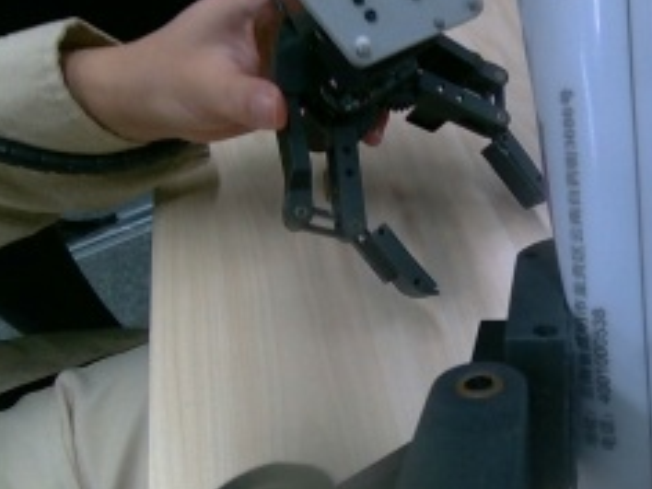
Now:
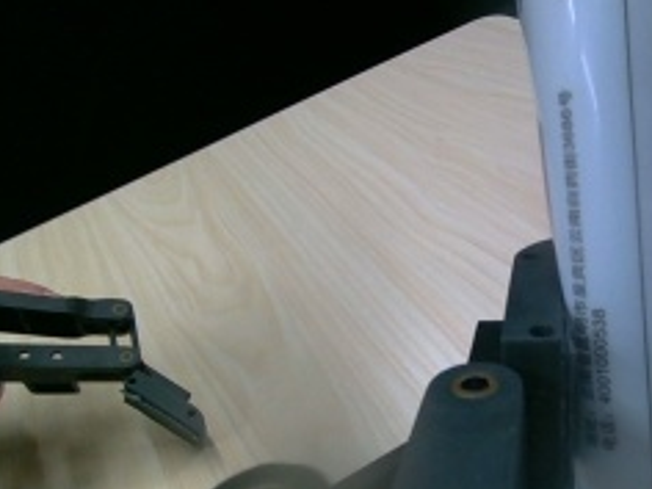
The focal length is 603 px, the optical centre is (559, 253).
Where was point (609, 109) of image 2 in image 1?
moved
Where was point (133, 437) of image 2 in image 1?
[473, 187]
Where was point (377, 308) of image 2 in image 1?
out of view
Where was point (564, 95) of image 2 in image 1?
moved
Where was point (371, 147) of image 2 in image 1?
out of view
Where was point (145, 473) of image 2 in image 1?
[488, 217]
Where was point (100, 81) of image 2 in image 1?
out of view
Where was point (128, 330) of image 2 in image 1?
[497, 100]
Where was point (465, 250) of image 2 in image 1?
out of view
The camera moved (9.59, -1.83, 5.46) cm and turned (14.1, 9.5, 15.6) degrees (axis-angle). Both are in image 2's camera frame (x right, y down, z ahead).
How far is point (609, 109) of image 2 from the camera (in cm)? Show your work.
Same point in image 1: it moved, so can't triangulate
Depth by eye ≈ 7.4 cm
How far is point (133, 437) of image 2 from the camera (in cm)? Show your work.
Same point in image 1: (473, 187)
Lens distortion: small
Corrected for the turn = (473, 187) rotated by (-14.1, -9.5, -15.6) degrees = (372, 376)
Disparity in x = 372 - 133 = 239 px
Pixels from centre = 372 - 559 = -187 px
Depth = (focal length · move right - pixels from centre · move ahead) / disparity = (603 · 9.59 - (-187) · 5.46) / 239 = (5782.77 - (-1021.02)) / 239 = 6803.79 / 239 = 28.5 cm
